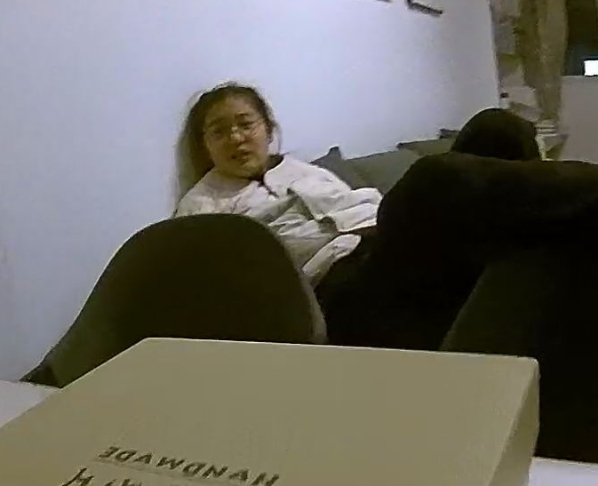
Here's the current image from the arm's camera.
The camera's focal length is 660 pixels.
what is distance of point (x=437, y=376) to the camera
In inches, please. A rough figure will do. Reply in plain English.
The estimated depth of point (x=437, y=376) from the camera is 11 in.
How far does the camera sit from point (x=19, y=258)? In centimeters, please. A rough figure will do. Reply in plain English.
The estimated depth of point (x=19, y=258) from the camera is 107 cm.
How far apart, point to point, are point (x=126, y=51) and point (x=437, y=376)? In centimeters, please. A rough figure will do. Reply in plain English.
The actual distance between point (x=126, y=51) and point (x=437, y=376) is close to 119 cm.
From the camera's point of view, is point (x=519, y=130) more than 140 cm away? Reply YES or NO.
NO
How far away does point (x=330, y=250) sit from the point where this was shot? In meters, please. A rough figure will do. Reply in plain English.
Seen from the camera, point (x=330, y=250) lies at a depth of 1.18 m.
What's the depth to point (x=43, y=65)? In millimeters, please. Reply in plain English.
Relative to the camera, point (x=43, y=65) sits at a depth of 1115 mm.
